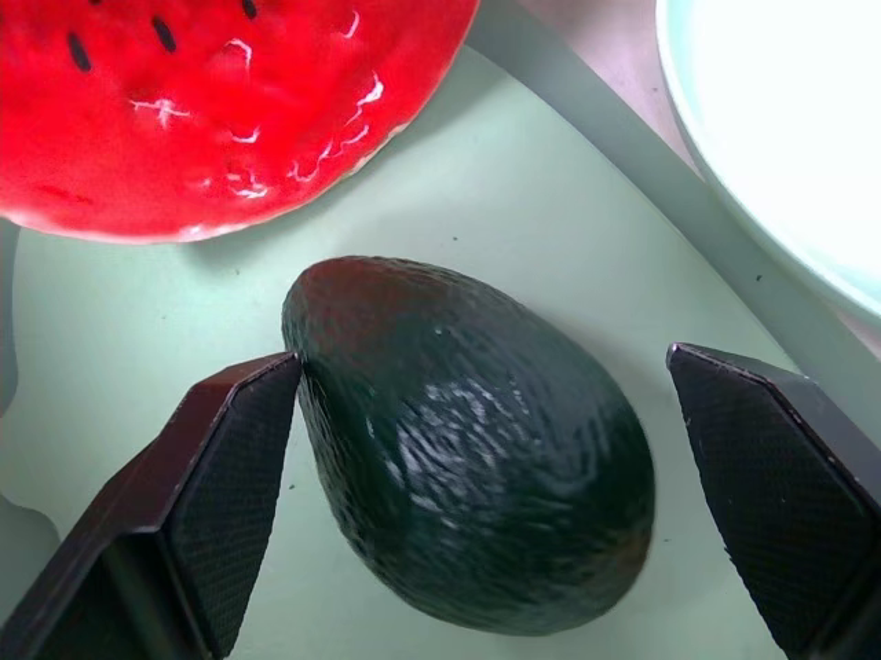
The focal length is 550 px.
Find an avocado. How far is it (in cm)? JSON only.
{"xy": [482, 450], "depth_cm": 7.4}
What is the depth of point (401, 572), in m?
0.079
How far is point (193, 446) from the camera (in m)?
0.065
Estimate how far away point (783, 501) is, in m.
0.070
